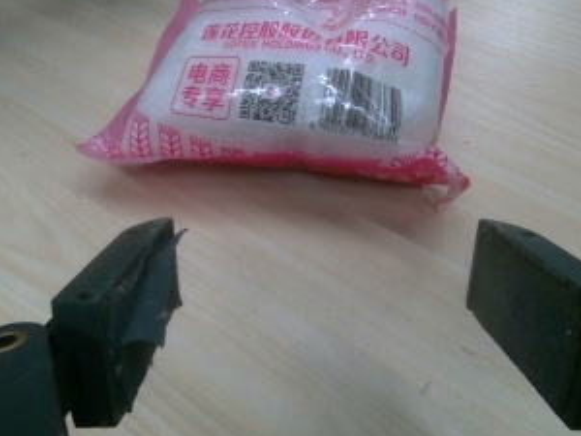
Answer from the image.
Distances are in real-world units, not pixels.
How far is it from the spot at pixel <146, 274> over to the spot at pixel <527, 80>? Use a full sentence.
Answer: The estimated distance from the spot at pixel <527, 80> to the spot at pixel <146, 274> is 22.7 cm.
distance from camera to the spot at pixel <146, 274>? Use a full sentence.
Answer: From where the picture was taken, the spot at pixel <146, 274> is about 7.9 cm away.
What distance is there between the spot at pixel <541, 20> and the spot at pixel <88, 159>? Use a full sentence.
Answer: In the real scene, the spot at pixel <541, 20> and the spot at pixel <88, 159> are separated by 27.4 cm, point to point.
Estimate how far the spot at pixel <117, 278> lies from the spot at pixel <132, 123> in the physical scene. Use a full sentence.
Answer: The real-world distance between the spot at pixel <132, 123> and the spot at pixel <117, 278> is approximately 11.4 cm.
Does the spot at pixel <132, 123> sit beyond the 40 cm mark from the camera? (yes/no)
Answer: no
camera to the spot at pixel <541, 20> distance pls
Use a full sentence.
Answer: The image puts the spot at pixel <541, 20> at a depth of 25.9 cm.
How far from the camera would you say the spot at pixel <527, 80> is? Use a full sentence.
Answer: Measured from the camera, the spot at pixel <527, 80> is 22.4 cm away.
